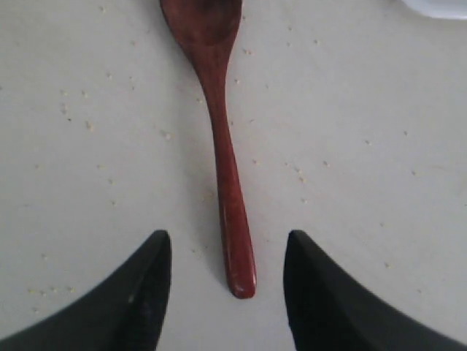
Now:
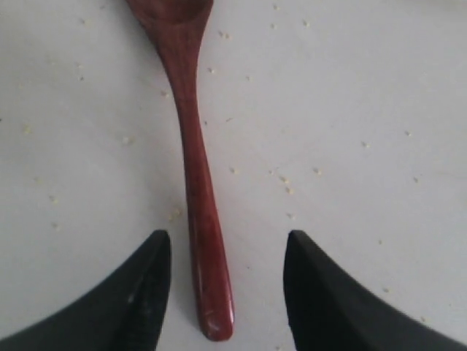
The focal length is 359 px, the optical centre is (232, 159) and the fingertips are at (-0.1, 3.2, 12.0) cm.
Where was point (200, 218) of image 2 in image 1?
[228, 199]
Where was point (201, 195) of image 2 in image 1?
[229, 182]
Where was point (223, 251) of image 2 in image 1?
[247, 226]
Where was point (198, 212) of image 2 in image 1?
[227, 195]
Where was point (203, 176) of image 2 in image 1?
[231, 167]
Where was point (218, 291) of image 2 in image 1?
[243, 258]
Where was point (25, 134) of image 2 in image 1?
[89, 131]
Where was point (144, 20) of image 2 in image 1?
[182, 43]
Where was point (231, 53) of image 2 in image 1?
[253, 66]
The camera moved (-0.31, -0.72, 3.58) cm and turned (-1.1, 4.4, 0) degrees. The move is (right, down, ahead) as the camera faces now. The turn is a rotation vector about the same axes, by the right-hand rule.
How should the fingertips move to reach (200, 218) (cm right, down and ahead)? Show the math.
Same point in image 1: (228, 199)
Lens distortion: small
Without the rotation = (228, 199) rotated by (1.1, -4.4, 0) degrees = (200, 192)
Shift in y = 192 - 218 = -26 px
Pixels from centre = 192 - 159 = 33 px
Depth = (focal length × move down - pixels from centre × move ahead) / shift = (359 × (-0.72) - 33 × 3.58) / (-26) = (-258.48 - 118.14) / (-26) = -376.62 / (-26) = 14.5 cm
Right of the camera = (x - centre x) × depth / focal length = (200 - 232) × 14.5 / 359 = -1.3 cm
Down from the camera = (y - centre y) × depth / focal length = (218 - 159) × 14.5 / 359 = 2.4 cm
From the fingertips = (right, down, depth) - fingertips = (-1.3, 2.4, 14.5) - (-0.1, 3.2, 12.0) = (-1.2, -0.8, 2.5) cm
Would closing now pinch that exact spot? no
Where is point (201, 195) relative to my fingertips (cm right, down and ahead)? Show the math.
Same point in image 1: (229, 182)
Lens distortion: small
Without the rotation = (229, 182) rotated by (1.1, -4.4, 0) degrees = (201, 175)
Shift in y = 175 - 195 = -20 px
Pixels from centre = 175 - 159 = 16 px
Depth = (focal length × move down - pixels from centre × move ahead) / shift = (359 × (-0.72) - 16 × 3.58) / (-20) = (-258.48 - 57.28) / (-20) = -315.76 / (-20) = 15.8 cm
Right of the camera = (x - centre x) × depth / focal length = (201 - 232) × 15.8 / 359 = -1.4 cm
Down from the camera = (y - centre y) × depth / focal length = (195 - 159) × 15.8 / 359 = 1.6 cm
From the fingertips = (right, down, depth) - fingertips = (-1.4, 1.6, 15.8) - (-0.1, 3.2, 12.0) = (-1.3, -1.6, 3.8) cm
Would closing now pinch that exact spot? no
